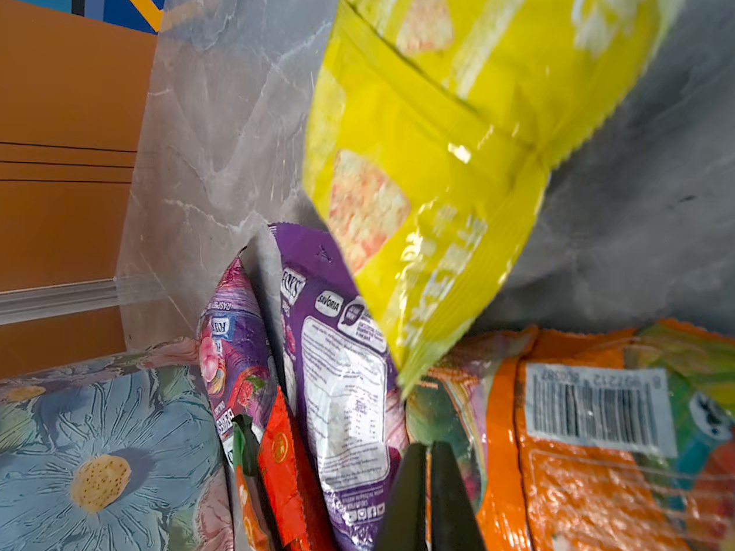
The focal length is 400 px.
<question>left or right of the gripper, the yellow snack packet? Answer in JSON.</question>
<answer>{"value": "right"}</answer>
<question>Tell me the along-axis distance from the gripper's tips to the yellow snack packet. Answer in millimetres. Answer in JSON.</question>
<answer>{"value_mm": 30}</answer>
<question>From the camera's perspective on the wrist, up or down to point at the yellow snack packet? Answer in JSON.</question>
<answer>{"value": "up"}</answer>
